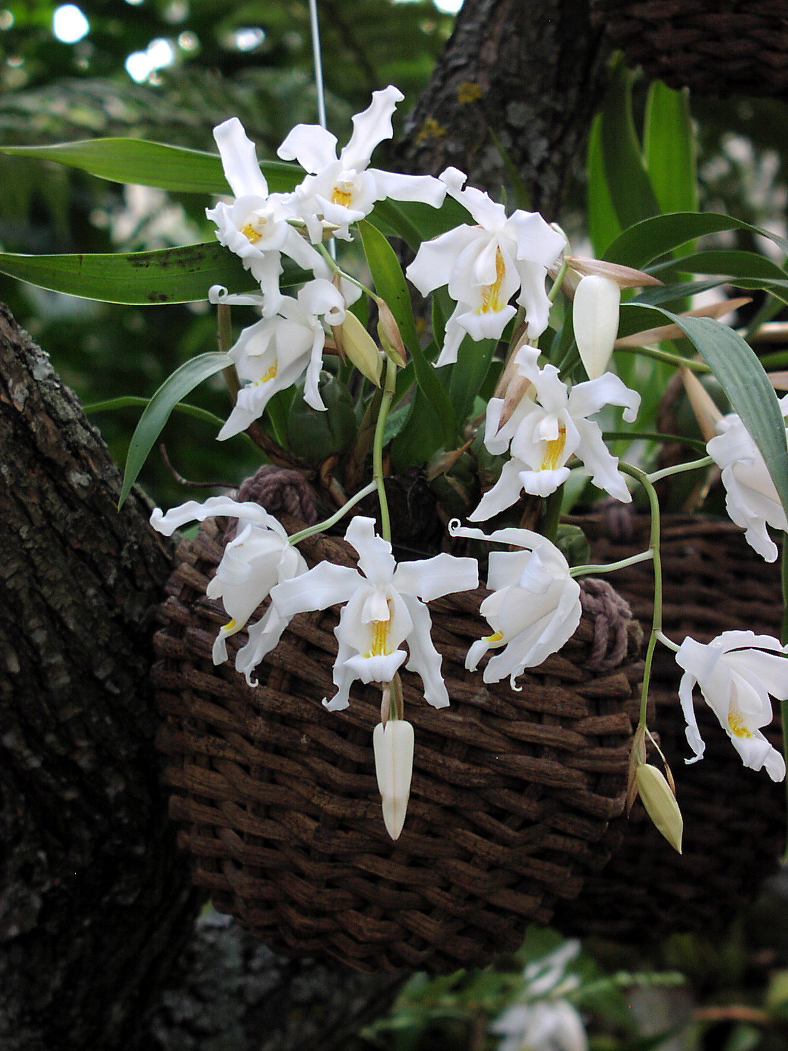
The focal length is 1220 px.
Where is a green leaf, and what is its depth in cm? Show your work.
Position in the image: (407, 323)
Edges: (362, 220), (451, 447)
Size in the image = √((451 − 362)² + (447 − 220)²) = 244 px
True size ≈ 12.2 cm
Distance from the camera = focal length × true size / size in the image = 1220 × 12.2 / 244 = 61.0 cm
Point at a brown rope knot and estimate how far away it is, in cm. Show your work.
Position in the image: (605, 623)
Edges: (599, 581), (612, 669)
Size in the image = √((612 − 599)² + (669 − 581)²) = 89 px
True size ≈ 4.5 cm
Distance from the camera = focal length × true size / size in the image = 1220 × 4.5 / 89 = 61.7 cm
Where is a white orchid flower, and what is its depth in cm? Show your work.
Position in the image: (381, 612)
Edges: (305, 574), (439, 654)
Size in the image = √((439 − 305)² + (654 − 574)²) = 156 px
True size ≈ 7.0 cm
Distance from the camera = focal length × true size / size in the image = 1220 × 7.0 / 156 = 54.7 cm
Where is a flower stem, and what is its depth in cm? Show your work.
Position in the image: (656, 578)
Edges: (644, 471), (644, 725)
Size in the image = 725 − 471 = 254 px
True size ≈ 12.0 cm
Distance from the camera = focal length × true size / size in the image = 1220 × 12.0 / 254 = 57.6 cm
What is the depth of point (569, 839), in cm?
62.1
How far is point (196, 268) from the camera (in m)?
0.603
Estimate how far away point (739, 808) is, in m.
0.812
